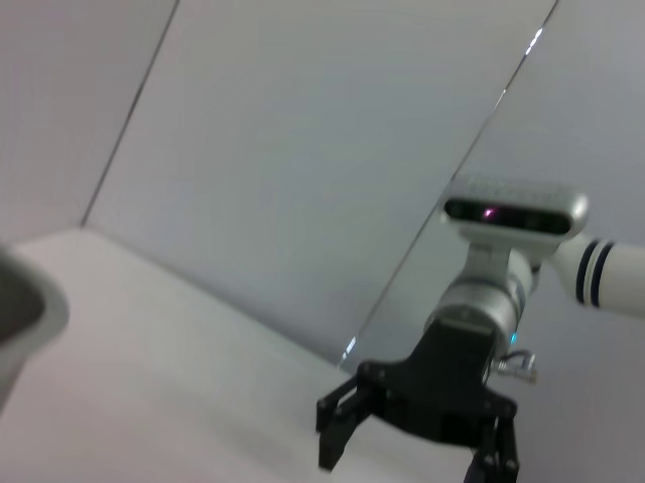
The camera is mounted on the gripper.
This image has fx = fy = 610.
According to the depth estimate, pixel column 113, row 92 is 0.691 meters from the camera.
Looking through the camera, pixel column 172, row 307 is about 0.718 meters away.
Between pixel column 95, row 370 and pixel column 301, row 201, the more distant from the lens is pixel column 301, row 201.
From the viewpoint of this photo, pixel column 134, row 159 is 0.768 meters away.
